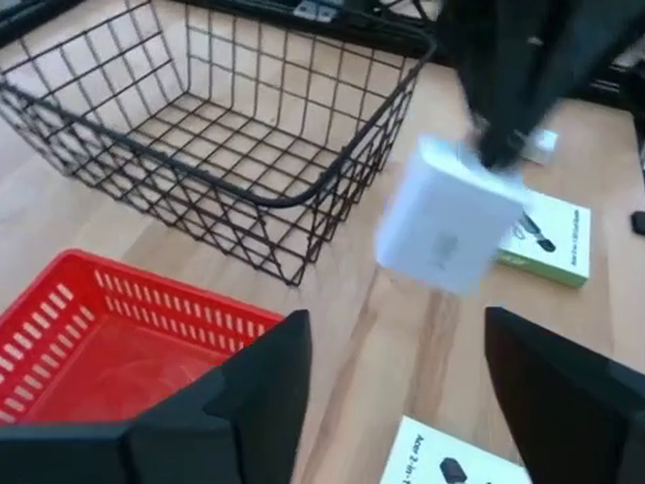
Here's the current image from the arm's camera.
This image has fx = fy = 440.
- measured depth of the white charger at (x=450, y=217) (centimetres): 14.7
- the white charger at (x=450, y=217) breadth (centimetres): 4.0
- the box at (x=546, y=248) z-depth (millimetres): 359
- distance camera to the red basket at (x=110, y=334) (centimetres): 29.6
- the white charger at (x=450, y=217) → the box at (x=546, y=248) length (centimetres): 24.7
